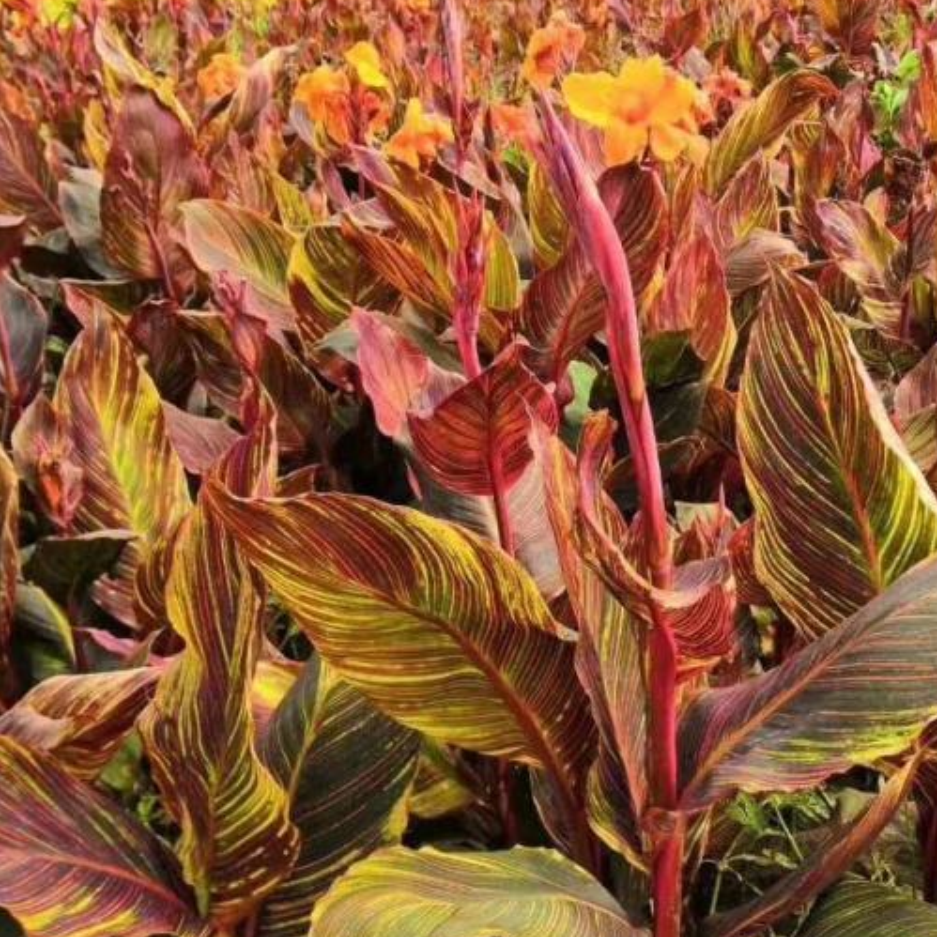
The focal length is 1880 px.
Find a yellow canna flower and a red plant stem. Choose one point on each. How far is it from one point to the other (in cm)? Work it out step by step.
Yellow canna flower: pixel (637, 111), depth ≈ 146.3 cm
Red plant stem: pixel (660, 573), depth ≈ 137.0 cm
Difference across the image ≈ 35.9 cm
Depth difference = 146.3 - 137.0 = 9.3 cm
Distance = √(difference across the image² + depth difference²) = √(35.9² + 9.3²) = 37.1 cm
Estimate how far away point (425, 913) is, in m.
1.41
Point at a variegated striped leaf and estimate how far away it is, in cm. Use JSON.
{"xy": [218, 706], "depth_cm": 152.6}
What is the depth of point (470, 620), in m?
1.46
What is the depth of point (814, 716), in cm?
144.6
